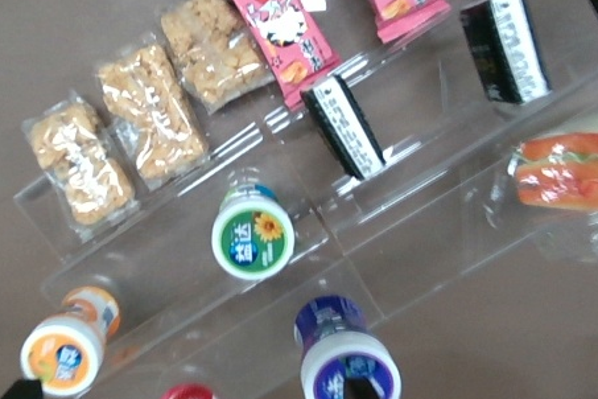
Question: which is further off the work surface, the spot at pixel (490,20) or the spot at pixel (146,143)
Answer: The spot at pixel (490,20).

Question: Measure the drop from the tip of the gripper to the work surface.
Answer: 0.356 m.

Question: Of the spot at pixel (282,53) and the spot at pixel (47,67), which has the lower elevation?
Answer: The spot at pixel (47,67).

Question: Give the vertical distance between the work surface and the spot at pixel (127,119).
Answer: 0.040 m.

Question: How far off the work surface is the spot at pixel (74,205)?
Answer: 0.051 m.

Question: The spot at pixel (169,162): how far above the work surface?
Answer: 0.051 m.

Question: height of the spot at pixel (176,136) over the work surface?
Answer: 0.052 m.

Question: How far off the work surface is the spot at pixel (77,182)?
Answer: 0.053 m.

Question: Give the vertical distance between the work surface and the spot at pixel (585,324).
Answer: 0.000 m.

